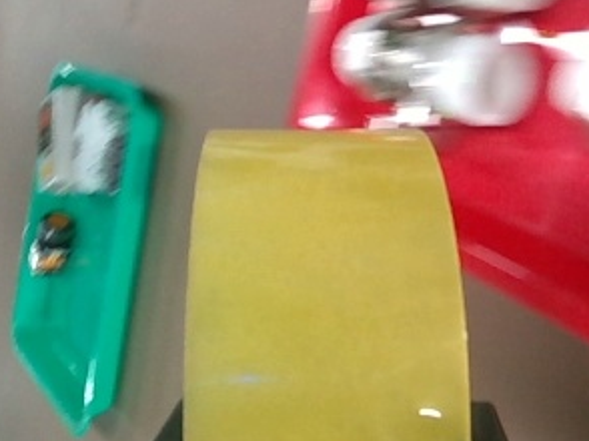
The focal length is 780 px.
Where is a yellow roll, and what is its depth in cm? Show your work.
Location: (323, 347)
Edges: (187, 383), (467, 383)
Size in the image = 467 - 187 = 280 px
True size ~ 4.3 cm
Depth = focal length * true size / size in the image = 780 * 4.3 / 280 = 12.0 cm
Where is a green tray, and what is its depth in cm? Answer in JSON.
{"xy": [71, 323], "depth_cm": 81.9}
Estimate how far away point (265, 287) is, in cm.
11.9
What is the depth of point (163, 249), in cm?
67.3
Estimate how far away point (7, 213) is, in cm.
105.3
